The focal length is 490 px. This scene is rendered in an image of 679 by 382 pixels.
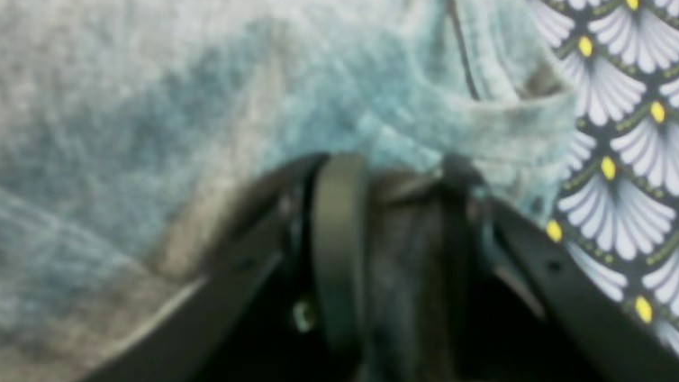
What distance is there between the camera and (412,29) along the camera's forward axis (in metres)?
0.111

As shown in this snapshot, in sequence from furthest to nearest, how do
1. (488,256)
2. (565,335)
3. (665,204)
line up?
1. (665,204)
2. (488,256)
3. (565,335)

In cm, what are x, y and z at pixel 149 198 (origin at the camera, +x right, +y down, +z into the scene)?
(-3.7, 0.2, 10.3)

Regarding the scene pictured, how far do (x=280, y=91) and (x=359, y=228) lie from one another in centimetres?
3.3

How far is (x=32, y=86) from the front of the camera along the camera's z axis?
103 mm

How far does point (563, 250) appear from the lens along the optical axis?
0.266 feet

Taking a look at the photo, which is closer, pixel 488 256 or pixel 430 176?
pixel 488 256

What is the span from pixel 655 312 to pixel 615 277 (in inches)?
0.55

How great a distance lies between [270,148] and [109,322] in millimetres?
45

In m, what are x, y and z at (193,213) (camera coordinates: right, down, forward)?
(-0.029, 0.005, 0.103)

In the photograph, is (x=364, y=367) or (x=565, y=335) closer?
(x=565, y=335)

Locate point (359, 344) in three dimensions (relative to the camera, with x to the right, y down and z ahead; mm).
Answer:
(4, 30, 94)

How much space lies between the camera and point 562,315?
65 mm

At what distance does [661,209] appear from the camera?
0.424 feet

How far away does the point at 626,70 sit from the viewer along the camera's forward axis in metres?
0.145

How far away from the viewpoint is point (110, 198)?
10.2 cm

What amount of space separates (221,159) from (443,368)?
6.1 cm

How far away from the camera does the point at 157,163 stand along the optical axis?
0.103 m

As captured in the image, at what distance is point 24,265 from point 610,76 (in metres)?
0.156

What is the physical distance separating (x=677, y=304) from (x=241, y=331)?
11.6 centimetres

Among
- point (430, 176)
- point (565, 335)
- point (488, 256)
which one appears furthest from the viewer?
point (430, 176)

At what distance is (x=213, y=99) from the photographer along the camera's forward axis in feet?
0.344

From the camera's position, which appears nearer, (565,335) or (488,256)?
(565,335)
